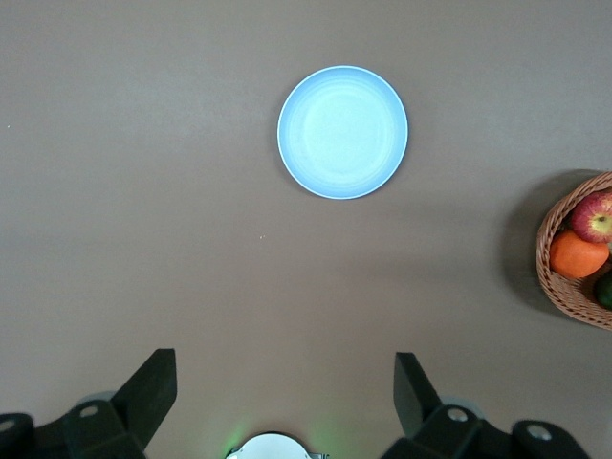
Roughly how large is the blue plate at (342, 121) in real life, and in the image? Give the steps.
Physical size ≈ 19.7 cm
Opposite edges: (342, 66), (342, 198)
Size in the image = 198 - 66 = 132 px
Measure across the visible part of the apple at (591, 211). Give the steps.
Physical size ≈ 6.7 cm
Opposite edges: (591, 193), (591, 241)
Size in the image = 241 - 193 = 48 px
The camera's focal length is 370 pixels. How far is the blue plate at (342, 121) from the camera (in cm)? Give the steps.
Depth = focal length · physical size / size in the image = 370 · 19.7 / 132 = 55.2 cm
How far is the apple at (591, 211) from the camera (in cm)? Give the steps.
Depth = focal length · physical size / size in the image = 370 · 6.7 / 48 = 51.6 cm
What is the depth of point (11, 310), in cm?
67.7
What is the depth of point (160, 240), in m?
0.639
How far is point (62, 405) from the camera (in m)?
0.716
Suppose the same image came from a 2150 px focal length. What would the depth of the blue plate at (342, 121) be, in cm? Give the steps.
Depth = focal length · physical size / size in the image = 2150 · 19.7 / 132 = 320.9 cm
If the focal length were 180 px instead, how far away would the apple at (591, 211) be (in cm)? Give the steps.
Depth = focal length · physical size / size in the image = 180 · 6.7 / 48 = 25.1 cm
